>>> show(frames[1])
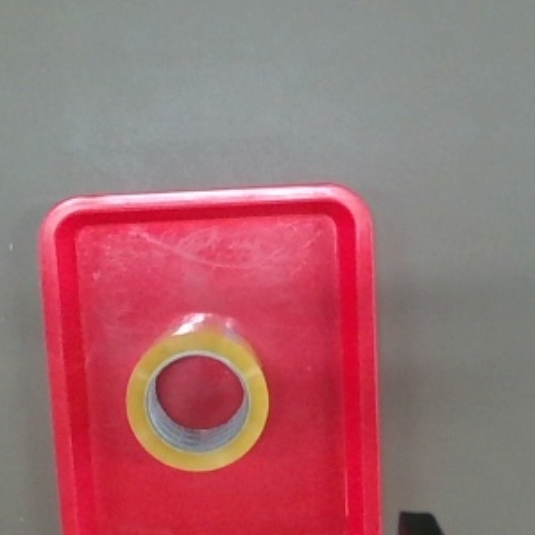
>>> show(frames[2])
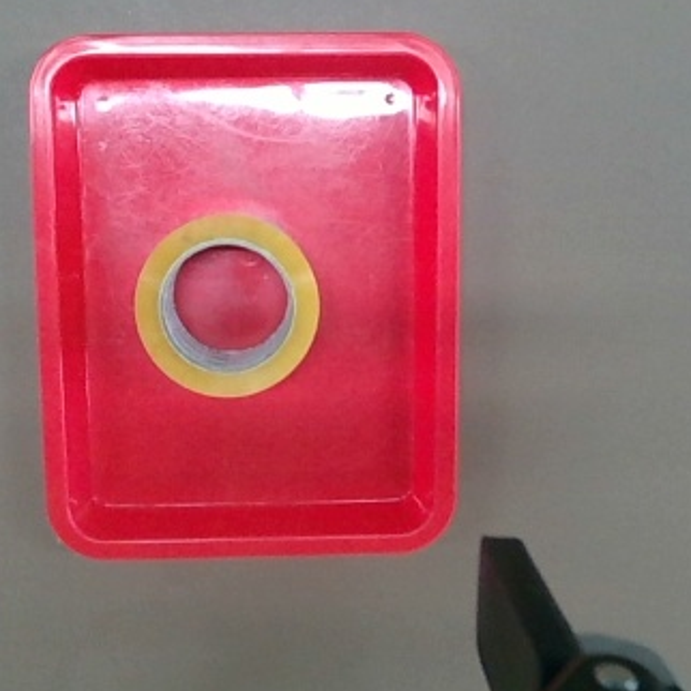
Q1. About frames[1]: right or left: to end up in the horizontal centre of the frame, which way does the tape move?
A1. right

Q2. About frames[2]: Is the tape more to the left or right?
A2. left

